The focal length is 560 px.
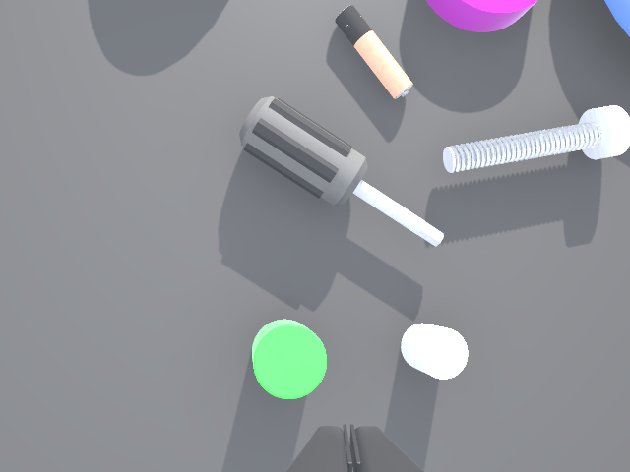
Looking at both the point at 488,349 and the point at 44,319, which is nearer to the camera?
the point at 44,319

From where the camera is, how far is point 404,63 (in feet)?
0.835

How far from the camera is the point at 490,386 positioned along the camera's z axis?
24.7 cm

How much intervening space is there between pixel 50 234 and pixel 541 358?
0.219 m

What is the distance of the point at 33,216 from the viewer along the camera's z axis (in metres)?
0.228

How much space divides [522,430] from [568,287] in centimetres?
6.8

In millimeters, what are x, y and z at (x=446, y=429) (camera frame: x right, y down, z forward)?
(57, 84, 243)

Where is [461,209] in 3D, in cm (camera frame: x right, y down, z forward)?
(6.6, -1.2, 25.2)

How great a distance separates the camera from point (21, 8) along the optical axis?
0.235 metres

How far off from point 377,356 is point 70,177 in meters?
0.150

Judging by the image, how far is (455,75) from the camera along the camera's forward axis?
0.257 meters

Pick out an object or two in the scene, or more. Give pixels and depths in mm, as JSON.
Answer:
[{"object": "battery", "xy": [373, 52], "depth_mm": 243}, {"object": "cylinder", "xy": [288, 359], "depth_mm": 205}, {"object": "bolt", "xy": [588, 136], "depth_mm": 245}, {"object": "screwdriver", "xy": [319, 161], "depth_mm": 219}, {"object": "cap", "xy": [434, 350], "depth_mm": 219}]

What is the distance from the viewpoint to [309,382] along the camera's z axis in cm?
20.5

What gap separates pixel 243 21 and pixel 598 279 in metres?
0.199

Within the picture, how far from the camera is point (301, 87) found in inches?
9.74

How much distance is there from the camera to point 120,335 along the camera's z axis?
22.9cm
